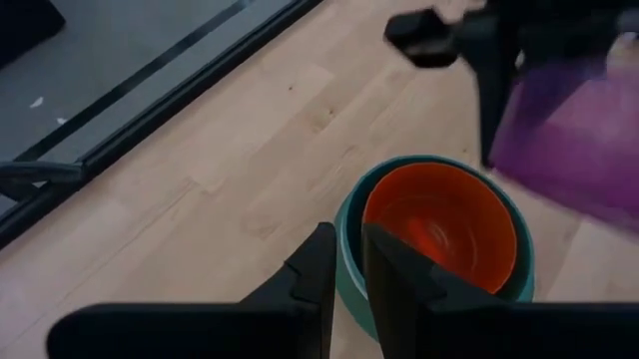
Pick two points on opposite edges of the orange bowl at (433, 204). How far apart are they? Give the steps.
True size ≈ 11.9 cm
Edges: (382, 178), (515, 254)
Size in pixels = √((515 - 382)² + (254 - 178)²) = 153 px
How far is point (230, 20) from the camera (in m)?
1.649
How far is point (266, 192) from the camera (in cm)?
37.8
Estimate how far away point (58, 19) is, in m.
1.593
